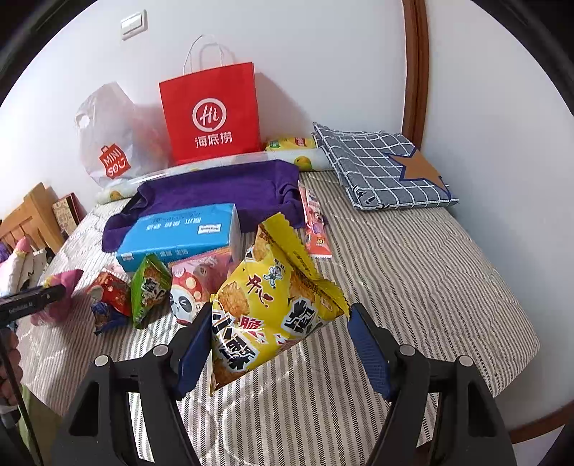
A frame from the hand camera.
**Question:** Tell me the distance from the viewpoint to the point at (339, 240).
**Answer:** 30.3 centimeters

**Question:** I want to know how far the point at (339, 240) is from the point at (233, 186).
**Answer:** 25.9 centimeters

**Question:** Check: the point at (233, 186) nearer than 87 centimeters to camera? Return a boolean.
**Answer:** true

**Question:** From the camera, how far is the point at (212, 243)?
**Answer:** 22.4 centimeters

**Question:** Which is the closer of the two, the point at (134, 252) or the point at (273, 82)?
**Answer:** the point at (134, 252)

